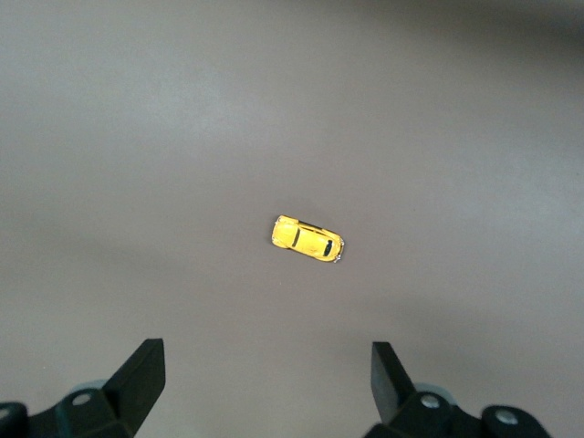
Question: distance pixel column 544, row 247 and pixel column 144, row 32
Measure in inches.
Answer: 27.7 inches

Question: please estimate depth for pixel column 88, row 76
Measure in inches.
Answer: 22.0 inches

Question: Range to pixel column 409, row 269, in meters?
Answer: 0.554 meters

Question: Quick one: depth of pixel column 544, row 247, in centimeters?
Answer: 53.7 centimeters

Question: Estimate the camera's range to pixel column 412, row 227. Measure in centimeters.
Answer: 54.8 centimeters

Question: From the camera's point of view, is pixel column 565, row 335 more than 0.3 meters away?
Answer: Yes

